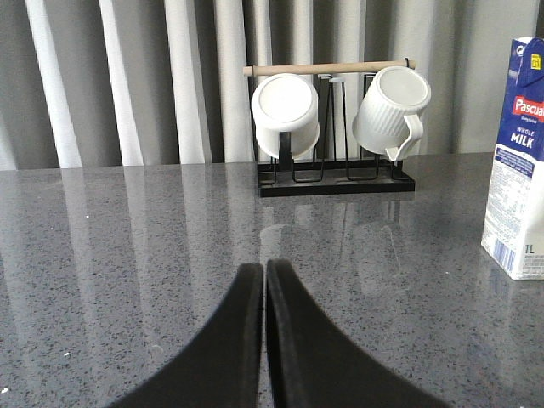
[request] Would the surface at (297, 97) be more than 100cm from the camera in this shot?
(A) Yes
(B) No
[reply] B
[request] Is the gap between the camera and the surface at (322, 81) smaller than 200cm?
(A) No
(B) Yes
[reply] B
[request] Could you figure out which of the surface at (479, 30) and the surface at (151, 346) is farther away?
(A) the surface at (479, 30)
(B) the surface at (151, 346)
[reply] A
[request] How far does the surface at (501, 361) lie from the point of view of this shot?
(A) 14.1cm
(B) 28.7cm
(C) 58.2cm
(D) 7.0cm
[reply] B
